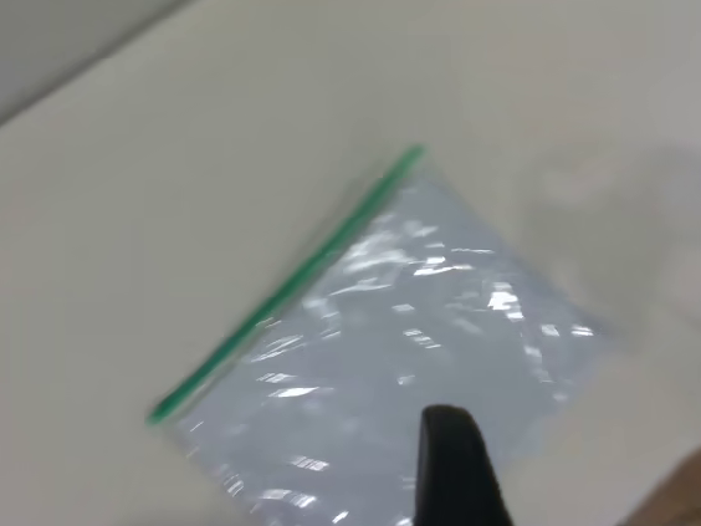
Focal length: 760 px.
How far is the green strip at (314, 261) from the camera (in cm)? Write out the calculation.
Actual size ≈ 33.3 cm
Edge pixels: (155, 423), (423, 151)
Size in pixels = √((423 - 155)² + (423 - 151)²) = 382 px
Depth = focal length × actual size / size in pixels = 760 × 33.3 / 382 = 66.3 cm
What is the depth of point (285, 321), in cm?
63.5
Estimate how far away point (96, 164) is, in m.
0.653
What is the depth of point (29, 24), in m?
0.580
